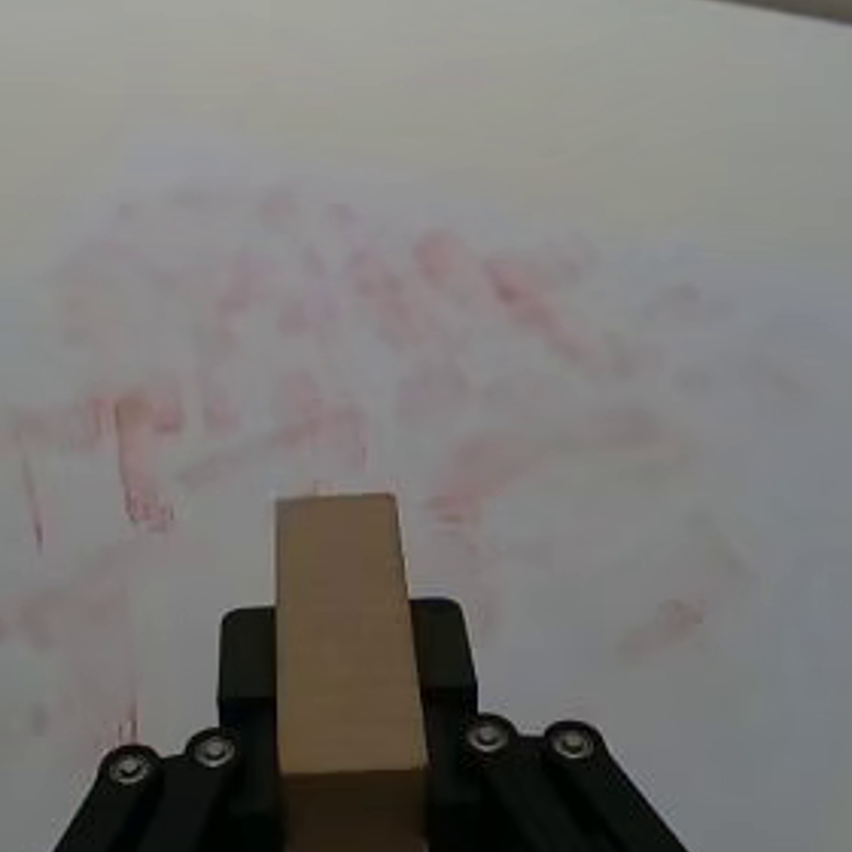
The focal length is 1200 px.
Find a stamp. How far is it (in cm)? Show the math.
Pixel: (345, 652)
Endpoints: (275, 694), (421, 687)
Apparent size = √((421 − 275)² + (694 − 687)²) = 146 px
Actual size ≈ 1.9 cm
Depth = focal length × actual size ÷ apparent size = 1200 × 1.9 ÷ 146 = 15.6 cm
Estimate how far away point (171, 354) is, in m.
0.274
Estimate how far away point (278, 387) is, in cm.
26.5
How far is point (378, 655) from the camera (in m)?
0.157
